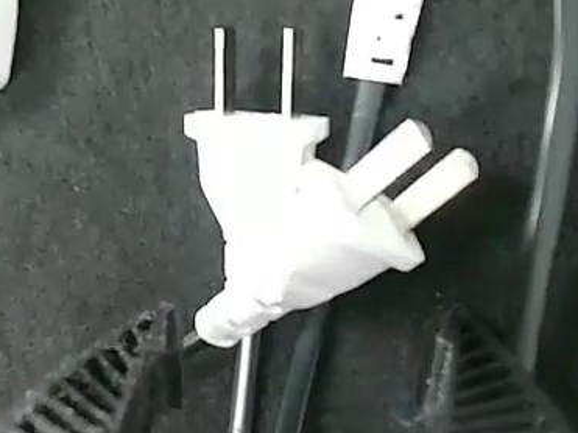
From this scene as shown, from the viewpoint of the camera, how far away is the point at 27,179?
149 millimetres

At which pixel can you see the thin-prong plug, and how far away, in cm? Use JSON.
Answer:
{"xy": [257, 139], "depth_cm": 11.6}

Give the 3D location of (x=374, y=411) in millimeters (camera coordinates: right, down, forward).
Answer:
(15, 34, 122)

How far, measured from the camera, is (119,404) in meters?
0.101

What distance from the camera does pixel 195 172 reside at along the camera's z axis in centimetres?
13.3

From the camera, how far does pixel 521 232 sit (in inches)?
4.40

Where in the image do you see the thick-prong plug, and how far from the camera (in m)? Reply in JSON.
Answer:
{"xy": [382, 240], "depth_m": 0.103}

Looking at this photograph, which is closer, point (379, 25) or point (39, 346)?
point (379, 25)

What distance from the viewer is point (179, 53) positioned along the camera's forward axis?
0.435 feet

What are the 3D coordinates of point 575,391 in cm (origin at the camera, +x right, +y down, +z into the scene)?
(4.3, 2.6, 11.0)

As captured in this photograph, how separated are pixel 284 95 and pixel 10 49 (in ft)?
0.216

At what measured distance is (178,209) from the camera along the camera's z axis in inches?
5.30

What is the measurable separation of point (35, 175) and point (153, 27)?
4.1cm

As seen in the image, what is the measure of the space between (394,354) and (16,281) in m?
0.084

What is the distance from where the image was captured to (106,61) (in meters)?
0.139

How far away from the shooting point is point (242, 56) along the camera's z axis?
0.420 feet

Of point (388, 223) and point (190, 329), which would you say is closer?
point (388, 223)

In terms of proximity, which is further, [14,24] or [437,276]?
[14,24]

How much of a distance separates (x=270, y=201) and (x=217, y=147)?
0.52 inches
